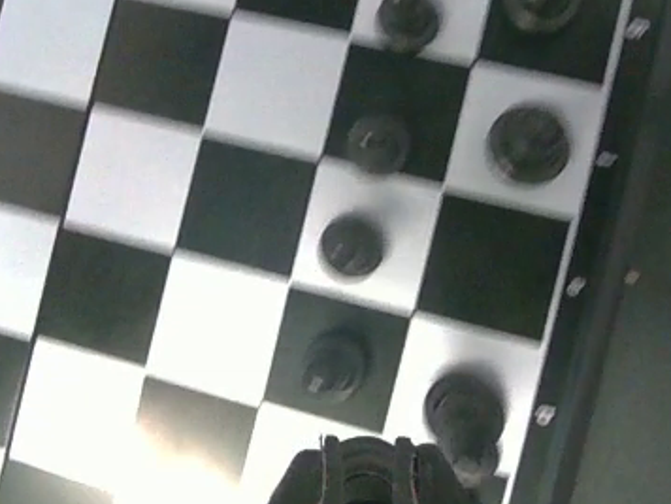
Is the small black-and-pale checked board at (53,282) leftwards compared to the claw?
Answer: yes
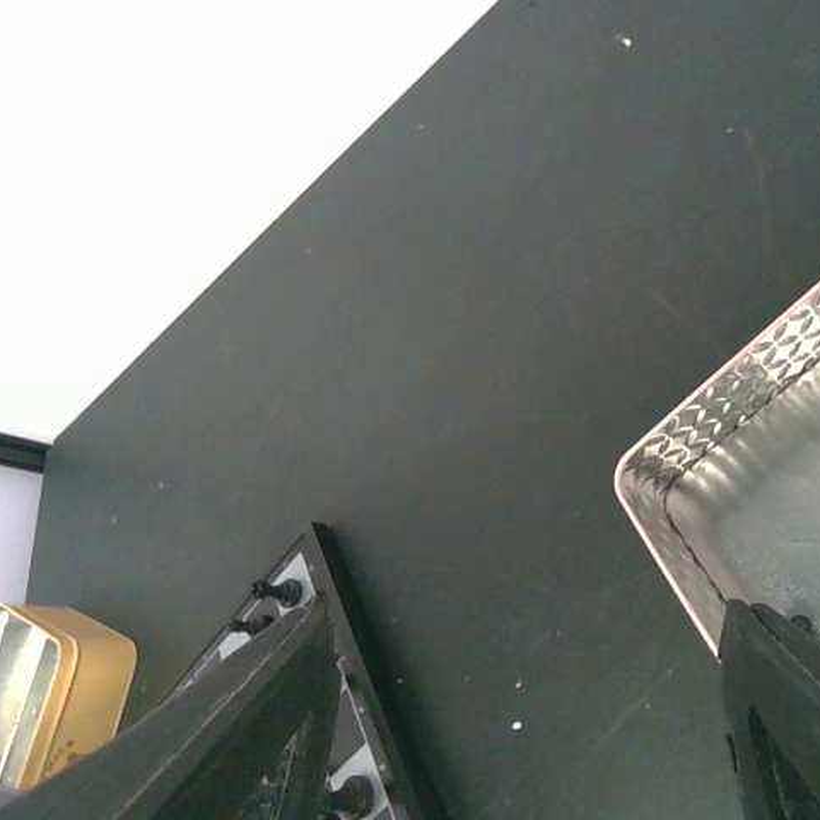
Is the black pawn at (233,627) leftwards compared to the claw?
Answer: yes
